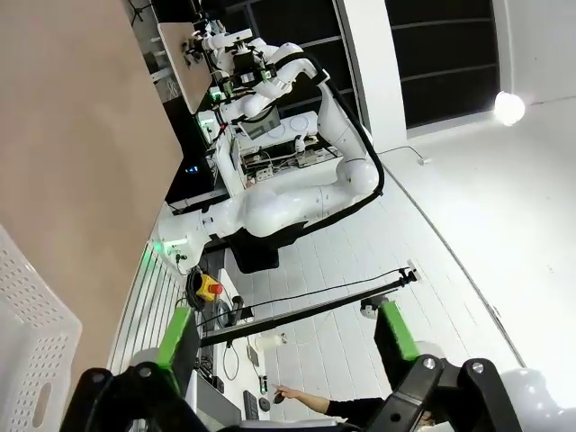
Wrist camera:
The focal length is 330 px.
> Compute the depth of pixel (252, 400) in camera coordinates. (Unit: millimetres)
1191 mm
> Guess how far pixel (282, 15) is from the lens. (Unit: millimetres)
4043 mm
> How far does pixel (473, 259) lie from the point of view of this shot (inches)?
115 in
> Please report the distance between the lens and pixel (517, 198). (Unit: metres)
3.30 m
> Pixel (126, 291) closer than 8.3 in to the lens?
no
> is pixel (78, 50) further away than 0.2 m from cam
yes
